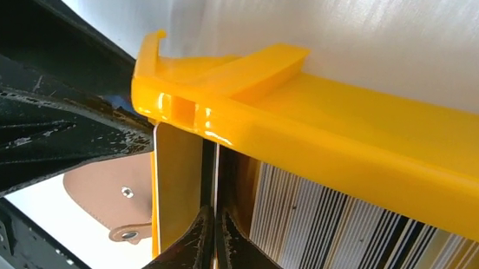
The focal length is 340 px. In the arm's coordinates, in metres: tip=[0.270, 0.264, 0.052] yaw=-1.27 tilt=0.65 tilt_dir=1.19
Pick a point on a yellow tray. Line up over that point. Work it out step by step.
Yellow tray: at (264, 97)
Going straight down, the gripper lands at: (256, 174)
Gap right in the image ≈ 0.022 m
Gap up in the image ≈ 0.056 m
Image right, in the arm's axes = (cos(yaw), sin(yaw)) = (cos(-1.27), sin(-1.27)) = (0.296, -0.955)
Image up, in the arm's axes = (-sin(yaw), cos(yaw)) = (0.955, 0.296)
Move = gap right × image right + gap up × image up = 0.022 × (0.296, -0.955) + 0.056 × (0.955, 0.296) = (0.060, -0.004) m
Target = tip + move = (0.270, 0.264) + (0.060, -0.004) = (0.330, 0.260) m
Distance to move = √(0.060² + (-0.004)²) = 0.060 m
Already lined up (within 0.02 m)? 0.060 ≥ 0.02, so no
